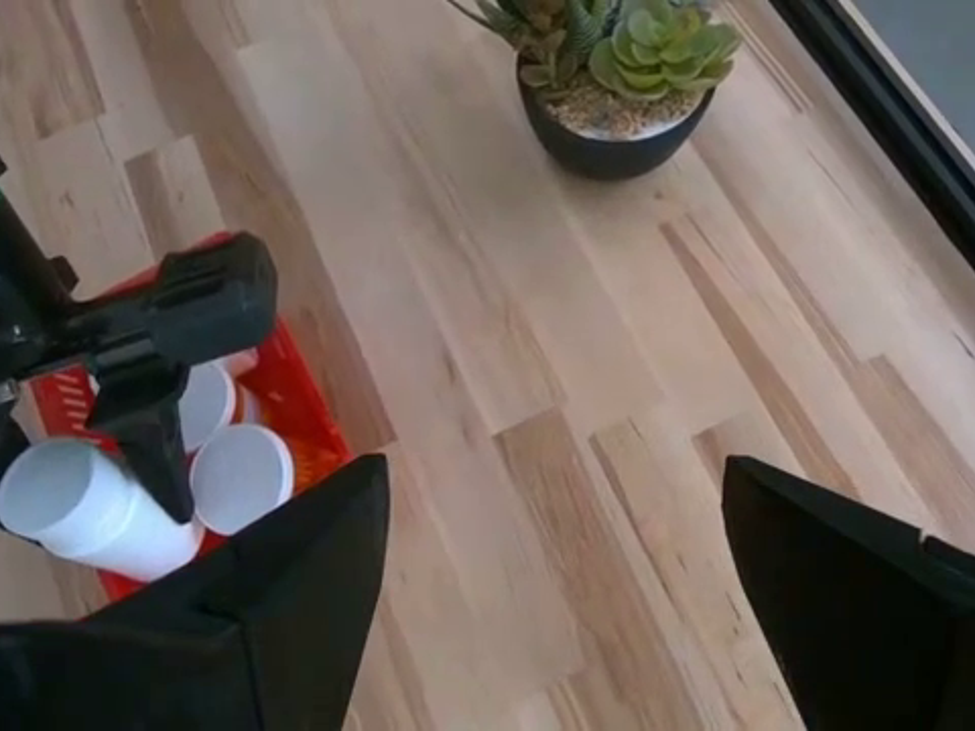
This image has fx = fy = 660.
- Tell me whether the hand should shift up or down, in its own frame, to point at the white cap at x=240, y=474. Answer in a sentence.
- Go down.
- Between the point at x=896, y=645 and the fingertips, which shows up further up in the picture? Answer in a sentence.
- In the picture, the fingertips appear further up.
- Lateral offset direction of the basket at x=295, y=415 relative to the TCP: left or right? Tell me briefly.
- Should be left.
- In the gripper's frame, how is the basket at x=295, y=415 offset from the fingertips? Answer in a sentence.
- The gripper should go 110mm left, 77mm down and 192mm forward.
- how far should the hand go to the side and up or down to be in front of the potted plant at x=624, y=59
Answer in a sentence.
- Translate 47mm right and 83mm up.
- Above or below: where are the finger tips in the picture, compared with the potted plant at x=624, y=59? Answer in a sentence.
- The finger tips appear below the potted plant at x=624, y=59 in the picture.
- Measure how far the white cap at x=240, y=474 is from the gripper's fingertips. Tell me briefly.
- approx 201mm
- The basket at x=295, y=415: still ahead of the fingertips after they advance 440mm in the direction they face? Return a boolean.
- false
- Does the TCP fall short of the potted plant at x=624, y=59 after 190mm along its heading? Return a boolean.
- true
